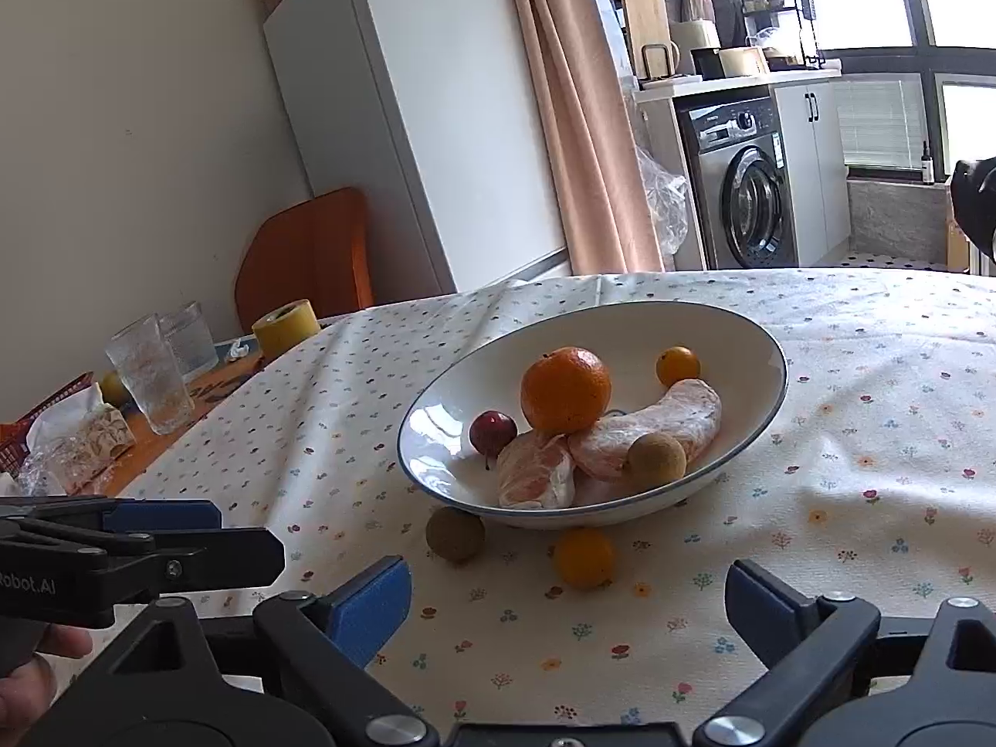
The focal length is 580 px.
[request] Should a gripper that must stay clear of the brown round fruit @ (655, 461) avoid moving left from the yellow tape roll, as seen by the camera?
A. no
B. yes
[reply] A.
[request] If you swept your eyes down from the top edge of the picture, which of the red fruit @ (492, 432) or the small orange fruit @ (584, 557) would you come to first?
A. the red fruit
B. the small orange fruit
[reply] A.
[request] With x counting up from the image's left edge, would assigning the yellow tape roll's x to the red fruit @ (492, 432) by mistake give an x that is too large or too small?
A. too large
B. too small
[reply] B.
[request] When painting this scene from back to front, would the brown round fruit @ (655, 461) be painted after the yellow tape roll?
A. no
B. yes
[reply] B.
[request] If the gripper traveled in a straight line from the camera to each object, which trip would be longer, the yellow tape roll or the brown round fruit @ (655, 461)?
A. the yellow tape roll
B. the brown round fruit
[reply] A.
